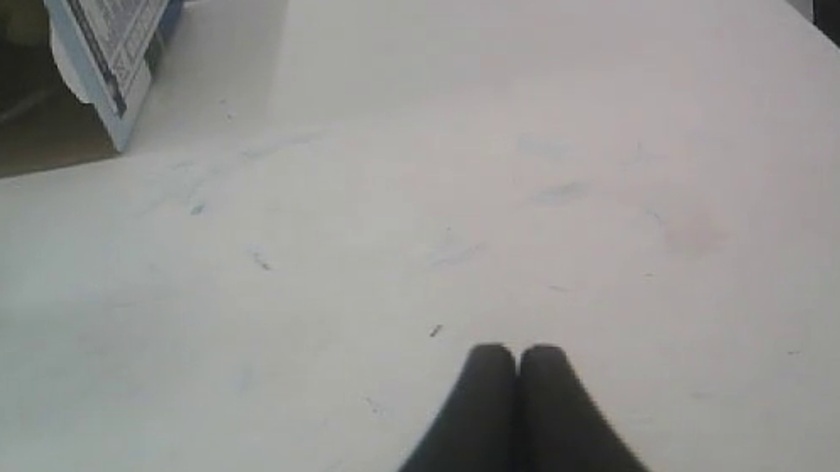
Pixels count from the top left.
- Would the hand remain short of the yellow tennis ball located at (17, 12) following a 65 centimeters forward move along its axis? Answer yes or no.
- No
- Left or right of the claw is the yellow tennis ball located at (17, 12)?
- Left
